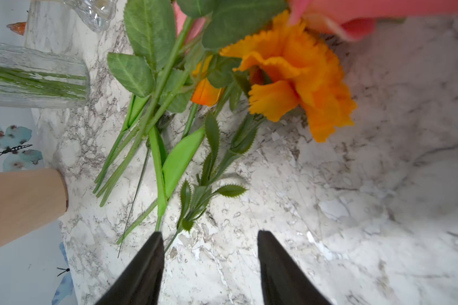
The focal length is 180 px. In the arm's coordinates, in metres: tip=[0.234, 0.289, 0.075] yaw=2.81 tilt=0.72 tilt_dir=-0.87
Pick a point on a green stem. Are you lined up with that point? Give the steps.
Green stem: at (191, 114)
Spot straight below the gripper: (257, 198)
Offset right in the image ≈ -0.054 m
Offset up in the image ≈ 0.063 m
Image right, in the arm's axes = (cos(yaw), sin(yaw)) = (cos(2.81), sin(2.81)) = (-0.946, 0.326)
Image up, in the arm's axes = (-sin(yaw), cos(yaw)) = (-0.326, -0.946)
Move = offset right × image right + offset up × image up = -0.054 × (-0.946, 0.326) + 0.063 × (-0.326, -0.946) = (0.031, -0.077) m
Goal = tip + move = (0.234, 0.289) + (0.031, -0.077) = (0.265, 0.212) m
Length of the move = √(0.031² + (-0.077)²) = 0.083 m
Lined up (within 0.02 m)? 0.083 ≥ 0.02, so no
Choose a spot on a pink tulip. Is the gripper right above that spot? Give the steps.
Pink tulip: at (341, 3)
Spot straight below the gripper: (257, 198)
Offset right in the image ≈ 0.047 m
Offset up in the image ≈ 0.096 m
Image right, in the arm's axes = (cos(yaw), sin(yaw)) = (cos(2.81), sin(2.81)) = (-0.946, 0.326)
Image up, in the arm's axes = (-sin(yaw), cos(yaw)) = (-0.326, -0.946)
Move = offset right × image right + offset up × image up = 0.047 × (-0.946, 0.326) + 0.096 × (-0.326, -0.946) = (-0.076, -0.075) m
Goal = tip + move = (0.234, 0.289) + (-0.076, -0.075) = (0.158, 0.214) m
Length of the move = √((-0.076)² + (-0.075)²) = 0.107 m
Lined up (within 0.02 m)? 0.107 ≥ 0.02, so no
